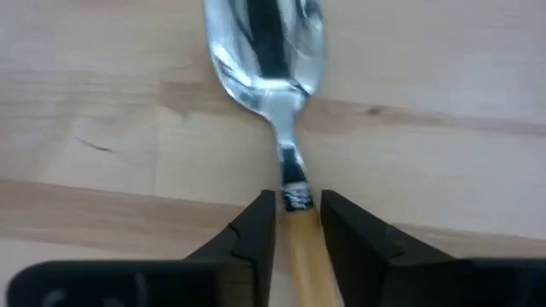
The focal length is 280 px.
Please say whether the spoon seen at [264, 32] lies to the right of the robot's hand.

No.

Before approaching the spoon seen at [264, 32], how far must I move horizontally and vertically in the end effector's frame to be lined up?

0.014 m to the left, 0.064 m up.

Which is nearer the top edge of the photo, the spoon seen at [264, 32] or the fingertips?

The spoon seen at [264, 32].

